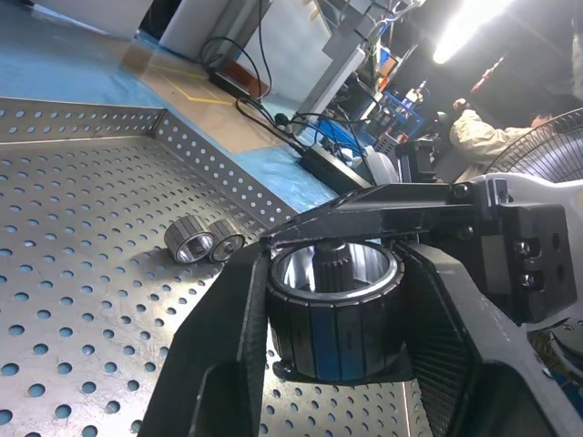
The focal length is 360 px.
the metal roller at pixel <333, 305> camera depth: 7.5 cm
the point at <233, 291> vs the point at <114, 287> farther: the point at <114, 287>
distance camera to the point at <306, 263>: 10.3 cm
the point at <527, 288> distance from lens: 11.0 cm
